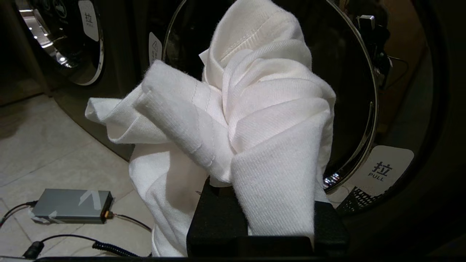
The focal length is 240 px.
required jaw opening for the grey power box at (65, 206): 109 mm
range to the grey power box at (65, 206): 760 mm
